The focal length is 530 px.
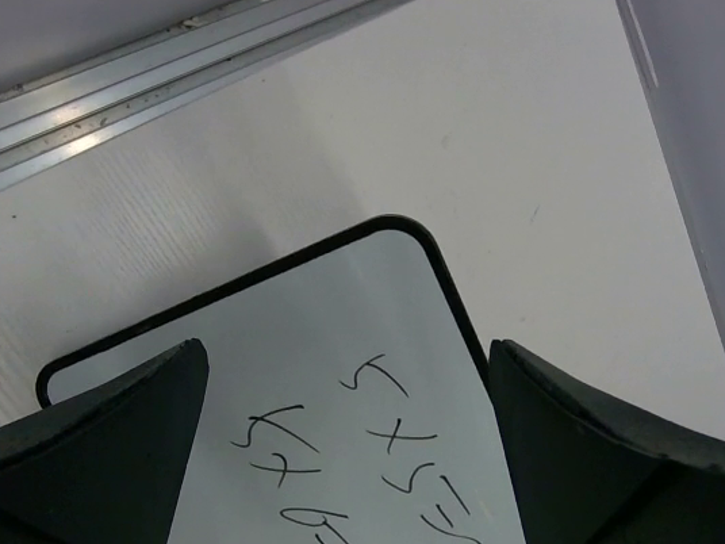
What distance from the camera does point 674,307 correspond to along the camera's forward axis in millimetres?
552

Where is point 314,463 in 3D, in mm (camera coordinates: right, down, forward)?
(-23, 92, 253)

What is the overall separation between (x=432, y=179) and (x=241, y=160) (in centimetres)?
14.4

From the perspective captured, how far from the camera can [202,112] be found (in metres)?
0.322

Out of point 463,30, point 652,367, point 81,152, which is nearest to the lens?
point 81,152

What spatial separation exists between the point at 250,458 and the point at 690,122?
0.541 m

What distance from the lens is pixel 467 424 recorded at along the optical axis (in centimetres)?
24.0

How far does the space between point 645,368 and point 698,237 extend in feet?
0.537

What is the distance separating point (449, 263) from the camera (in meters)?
0.409

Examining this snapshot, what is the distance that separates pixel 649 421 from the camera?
87 millimetres

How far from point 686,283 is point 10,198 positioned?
0.604 m

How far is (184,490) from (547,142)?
38.5 cm

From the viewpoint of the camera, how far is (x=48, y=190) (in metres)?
0.282

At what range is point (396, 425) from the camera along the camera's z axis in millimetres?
244

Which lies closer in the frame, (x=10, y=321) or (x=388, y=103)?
(x=10, y=321)

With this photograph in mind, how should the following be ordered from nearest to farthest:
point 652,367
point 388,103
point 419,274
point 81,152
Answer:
point 419,274 → point 81,152 → point 388,103 → point 652,367

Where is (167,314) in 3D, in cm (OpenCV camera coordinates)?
(-8.9, 1.9, 24.2)

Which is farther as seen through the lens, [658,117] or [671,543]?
[658,117]

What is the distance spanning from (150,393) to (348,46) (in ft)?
1.034

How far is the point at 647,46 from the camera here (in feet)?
1.737

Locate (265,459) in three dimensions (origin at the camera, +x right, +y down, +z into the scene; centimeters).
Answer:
(-4.7, 9.1, 25.5)

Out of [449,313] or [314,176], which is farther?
[314,176]

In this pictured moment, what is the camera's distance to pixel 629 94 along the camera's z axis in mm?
511
